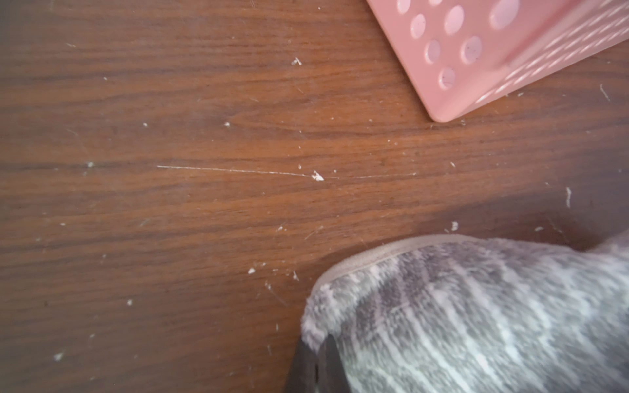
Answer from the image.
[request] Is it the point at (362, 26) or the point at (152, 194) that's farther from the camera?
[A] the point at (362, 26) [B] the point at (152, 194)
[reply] [A] the point at (362, 26)
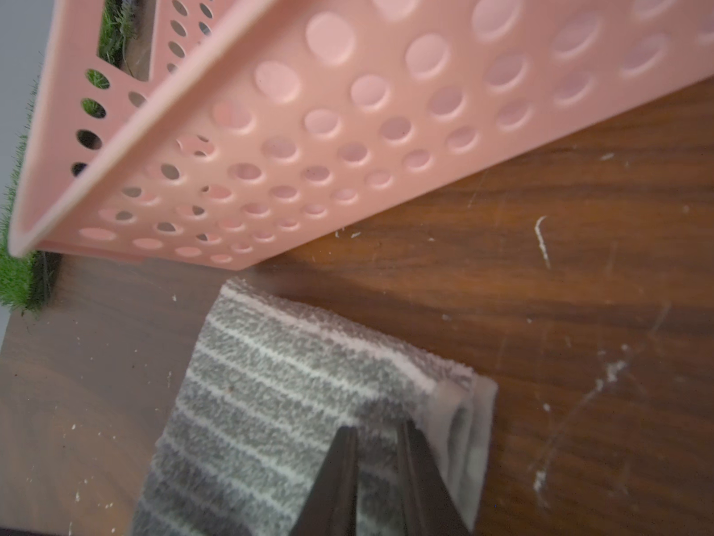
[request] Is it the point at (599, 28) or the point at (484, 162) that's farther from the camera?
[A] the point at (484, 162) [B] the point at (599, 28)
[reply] [A] the point at (484, 162)
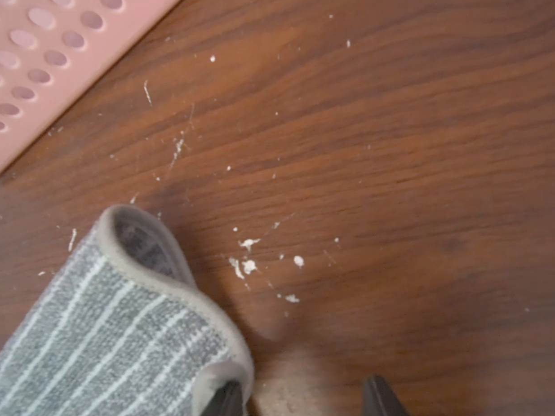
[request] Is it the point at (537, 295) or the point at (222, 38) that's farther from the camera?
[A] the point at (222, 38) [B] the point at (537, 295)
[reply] [A] the point at (222, 38)
